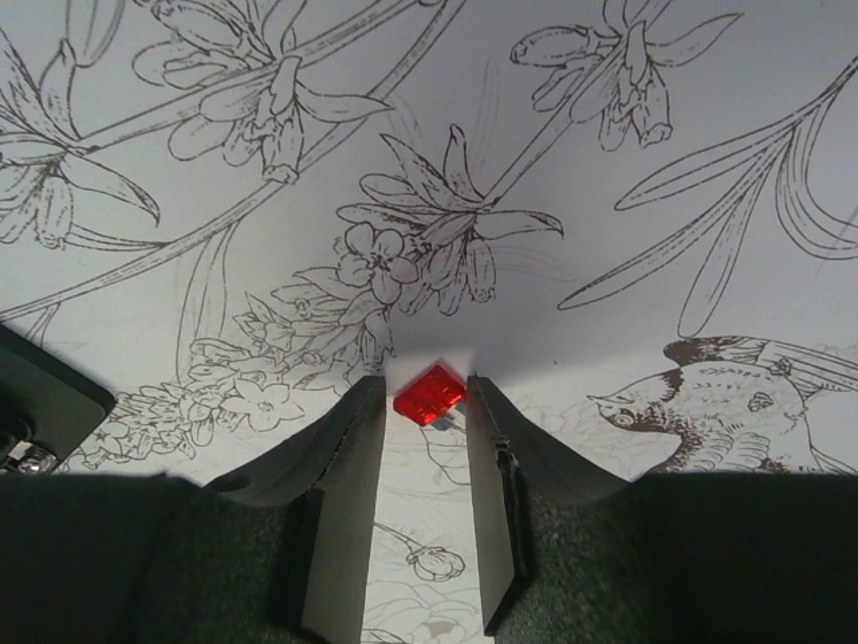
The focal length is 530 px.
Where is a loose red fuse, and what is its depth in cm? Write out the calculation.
Pixel: (429, 392)
Edges: (405, 416), (456, 373)
Size in pixels = sqrt((456 - 405)^2 + (416 - 373)^2) = 67 px
Physical size: about 2.0 cm
Distance from the camera = focal length * physical size / size in pixels = 530 * 2.0 / 67 = 15.8 cm
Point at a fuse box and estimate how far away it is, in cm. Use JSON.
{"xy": [34, 395], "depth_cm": 14.3}
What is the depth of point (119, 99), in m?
0.111
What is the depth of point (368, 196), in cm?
12.4
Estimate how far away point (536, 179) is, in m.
0.123
